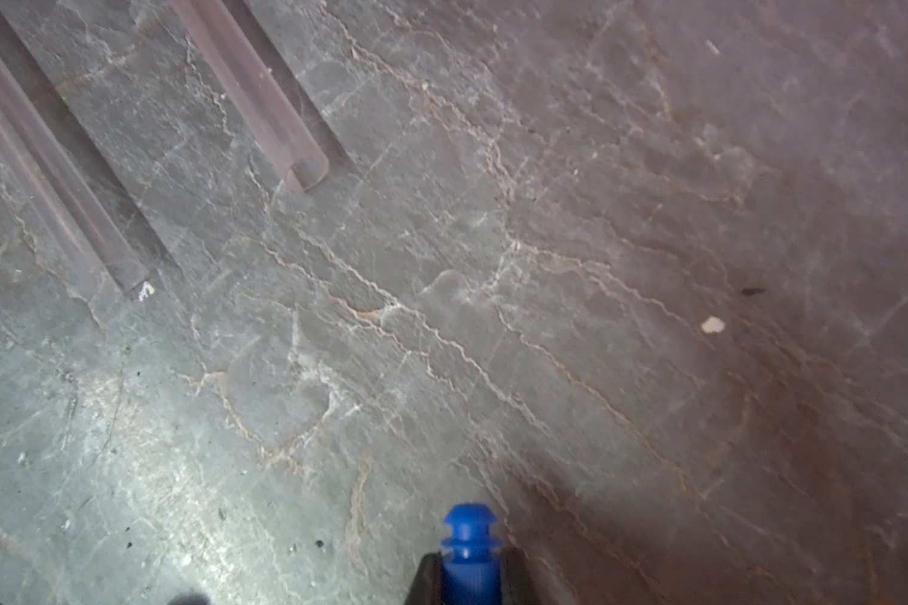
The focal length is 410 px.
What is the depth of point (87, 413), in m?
0.121
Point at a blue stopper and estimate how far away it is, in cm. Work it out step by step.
Position in the image: (471, 591)
Edges: (442, 562), (498, 562)
Size in the image = 498 - 442 = 56 px
True size ≈ 1.2 cm
Depth = focal length · true size / size in the image = 410 · 1.2 / 56 = 8.8 cm
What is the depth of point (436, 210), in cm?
13.6
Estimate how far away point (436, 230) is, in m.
0.135
